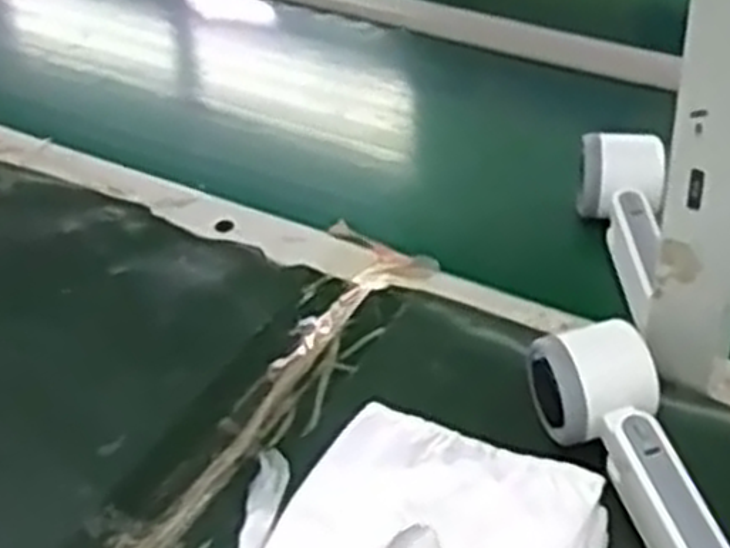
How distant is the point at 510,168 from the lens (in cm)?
248.3

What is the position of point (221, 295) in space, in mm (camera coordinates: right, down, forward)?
(-91, 14, 713)

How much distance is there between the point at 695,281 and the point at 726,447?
9.0cm

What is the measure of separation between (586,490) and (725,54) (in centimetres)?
21.3

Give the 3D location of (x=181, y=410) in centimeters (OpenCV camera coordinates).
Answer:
(-10.3, 7.8, 63.6)

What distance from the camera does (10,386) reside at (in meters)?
0.67

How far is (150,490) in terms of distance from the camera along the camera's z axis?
59.7 cm

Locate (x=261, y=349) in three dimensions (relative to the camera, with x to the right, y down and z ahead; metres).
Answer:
(-0.061, 0.046, 0.670)

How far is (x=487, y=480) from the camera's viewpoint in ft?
1.72

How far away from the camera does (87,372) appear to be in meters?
0.66

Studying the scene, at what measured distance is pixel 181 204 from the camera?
0.79 metres

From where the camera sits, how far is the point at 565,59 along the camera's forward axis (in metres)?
0.99

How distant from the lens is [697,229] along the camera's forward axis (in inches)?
21.53

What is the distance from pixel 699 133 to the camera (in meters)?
0.51
